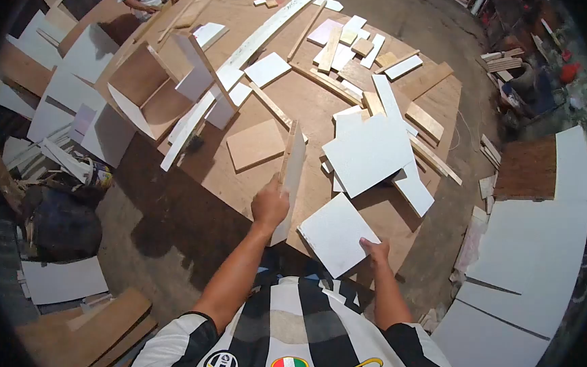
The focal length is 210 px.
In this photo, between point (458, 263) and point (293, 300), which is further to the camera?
point (458, 263)

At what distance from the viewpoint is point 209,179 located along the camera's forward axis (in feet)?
2.667

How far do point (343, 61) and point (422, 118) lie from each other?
44.5 centimetres

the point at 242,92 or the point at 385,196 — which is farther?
the point at 242,92

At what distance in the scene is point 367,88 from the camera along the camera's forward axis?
0.793 m

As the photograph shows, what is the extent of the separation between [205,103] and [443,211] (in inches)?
77.49

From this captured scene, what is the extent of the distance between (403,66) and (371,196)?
69.4 cm

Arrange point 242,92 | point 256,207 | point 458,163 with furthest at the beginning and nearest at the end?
point 458,163 → point 242,92 → point 256,207

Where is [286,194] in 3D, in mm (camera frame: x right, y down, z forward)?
(-19, 30, 536)

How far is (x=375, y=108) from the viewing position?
74.9 centimetres

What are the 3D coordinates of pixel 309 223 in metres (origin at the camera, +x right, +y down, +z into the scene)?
(0.059, 0.145, 0.739)

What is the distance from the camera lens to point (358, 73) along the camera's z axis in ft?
2.654

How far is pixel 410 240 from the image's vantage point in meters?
0.711

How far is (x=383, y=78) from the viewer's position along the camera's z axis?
803 millimetres

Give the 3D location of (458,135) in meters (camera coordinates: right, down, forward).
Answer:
(1.537, -0.426, 1.453)

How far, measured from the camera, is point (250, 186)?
802 millimetres

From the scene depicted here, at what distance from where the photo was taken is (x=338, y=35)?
0.831m

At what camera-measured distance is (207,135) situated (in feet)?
2.715

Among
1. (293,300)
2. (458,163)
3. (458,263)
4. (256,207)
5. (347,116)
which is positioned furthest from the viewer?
(458,163)

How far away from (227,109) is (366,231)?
73.1 cm

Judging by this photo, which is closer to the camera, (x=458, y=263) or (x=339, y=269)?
(x=339, y=269)

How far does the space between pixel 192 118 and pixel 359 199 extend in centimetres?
76.0

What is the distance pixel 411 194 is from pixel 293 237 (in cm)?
46.6
